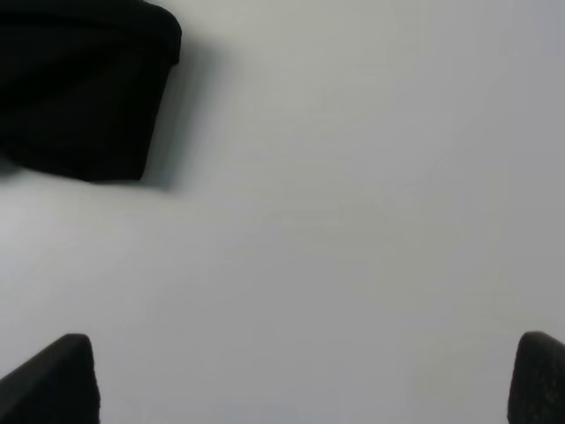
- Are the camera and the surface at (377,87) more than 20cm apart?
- yes
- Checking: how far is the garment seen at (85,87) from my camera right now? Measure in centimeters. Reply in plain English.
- The image puts the garment seen at (85,87) at a depth of 39.6cm.
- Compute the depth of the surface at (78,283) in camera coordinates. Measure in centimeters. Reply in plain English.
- Looking through the camera, the surface at (78,283) is about 39.8cm away.
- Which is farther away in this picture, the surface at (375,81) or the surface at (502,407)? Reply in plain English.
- When the surface at (375,81) and the surface at (502,407) are compared by camera distance, the farther is the surface at (375,81).
